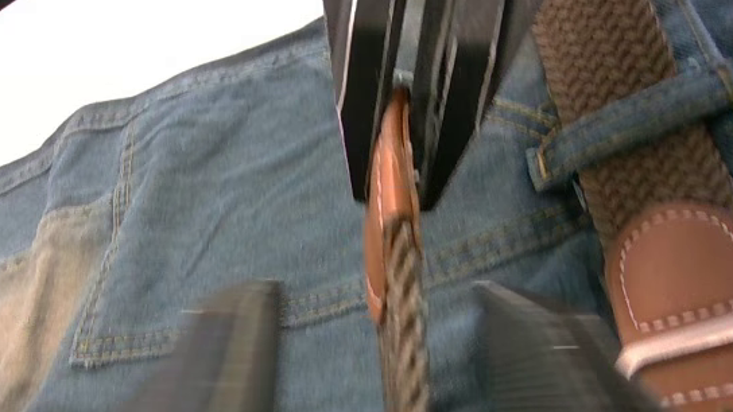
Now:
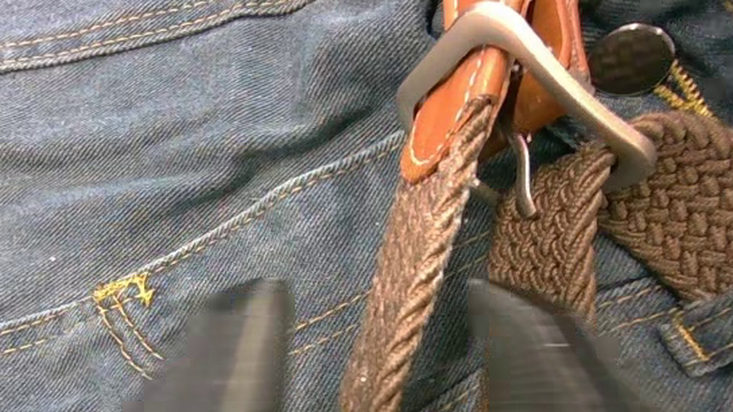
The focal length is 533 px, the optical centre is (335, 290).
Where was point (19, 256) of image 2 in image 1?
out of view
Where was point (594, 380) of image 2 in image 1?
on the gripper
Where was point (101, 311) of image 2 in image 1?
out of view
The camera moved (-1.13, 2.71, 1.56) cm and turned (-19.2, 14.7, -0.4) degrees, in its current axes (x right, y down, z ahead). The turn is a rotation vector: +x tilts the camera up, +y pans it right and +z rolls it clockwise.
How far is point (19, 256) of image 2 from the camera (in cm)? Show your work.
Same point in image 1: out of view, so can't triangulate
Estimated depth ~ 15.2 cm
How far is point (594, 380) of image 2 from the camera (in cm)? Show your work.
Same point in image 1: it moves with the camera, so can't triangulate
Estimated depth ~ 6.4 cm
